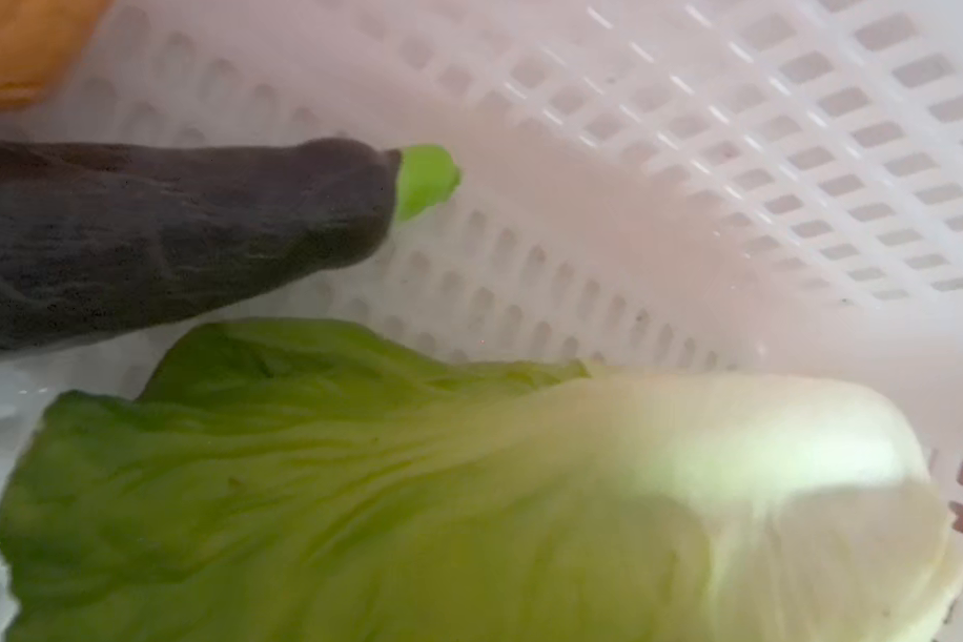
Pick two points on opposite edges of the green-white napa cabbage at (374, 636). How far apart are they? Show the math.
Real size ≈ 13.9 cm
Edges: (7, 636), (936, 636)
Apparent size = 936 - 7 = 929 px
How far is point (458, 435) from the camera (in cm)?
10.4
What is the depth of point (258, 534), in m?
0.088
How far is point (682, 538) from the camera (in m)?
0.102
